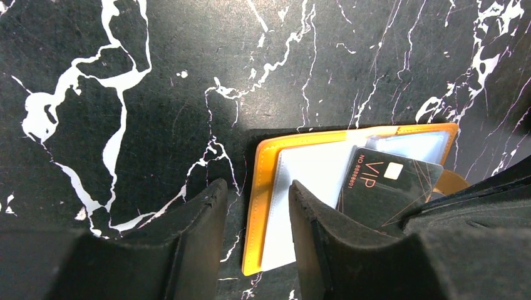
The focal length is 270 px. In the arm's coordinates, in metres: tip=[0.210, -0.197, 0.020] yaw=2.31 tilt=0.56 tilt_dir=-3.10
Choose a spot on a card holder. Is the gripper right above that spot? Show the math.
Card holder: at (290, 159)
Spot straight below the gripper: (254, 181)
Gap right in the picture ~ 0.021 m
Gap up in the picture ~ 0.010 m
Picture right, in the arm's axes = (cos(yaw), sin(yaw)) = (cos(2.31), sin(2.31)) = (-0.674, 0.739)
Picture up, in the arm's axes = (-sin(yaw), cos(yaw)) = (-0.739, -0.674)
Move = gap right * picture right + gap up * picture up = 0.021 * (-0.674, 0.739) + 0.010 * (-0.739, -0.674) = (-0.022, 0.009) m
Goal = tip + move = (0.210, -0.197) + (-0.022, 0.009) = (0.188, -0.188) m
Length of the move = sqrt((-0.022)**2 + 0.009**2) = 0.024 m
Lined up (within 0.02 m)? 0.024 >= 0.02, so no
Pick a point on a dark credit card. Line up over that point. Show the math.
Dark credit card: at (389, 180)
Spot straight below the gripper: (254, 181)
Gap right in the picture ~ 0.085 m
Gap up in the picture ~ -0.010 m
Picture right, in the arm's axes = (cos(yaw), sin(yaw)) = (cos(2.31), sin(2.31)) = (-0.674, 0.739)
Picture up, in the arm's axes = (-sin(yaw), cos(yaw)) = (-0.739, -0.674)
Move = gap right * picture right + gap up * picture up = 0.085 * (-0.674, 0.739) + (-0.010) * (-0.739, -0.674) = (-0.050, 0.070) m
Goal = tip + move = (0.210, -0.197) + (-0.050, 0.070) = (0.160, -0.127) m
Length of the move = sqrt((-0.050)**2 + 0.070**2) = 0.086 m
Lined up before moving (within 0.02 m)? 0.086 >= 0.02, so no
